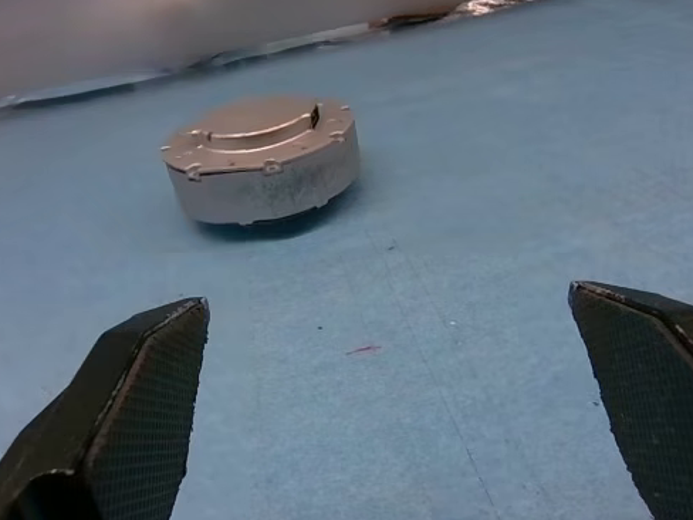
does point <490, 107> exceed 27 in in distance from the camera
No
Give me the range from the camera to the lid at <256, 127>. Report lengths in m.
Estimated at 0.248 m.
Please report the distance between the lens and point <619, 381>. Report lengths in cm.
It's roughly 9.0 cm from the lens.
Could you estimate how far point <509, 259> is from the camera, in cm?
The depth is 21.2 cm.
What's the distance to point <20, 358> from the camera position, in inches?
Depth: 8.1 in.
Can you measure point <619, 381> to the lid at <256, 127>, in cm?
I get 19.6 cm.
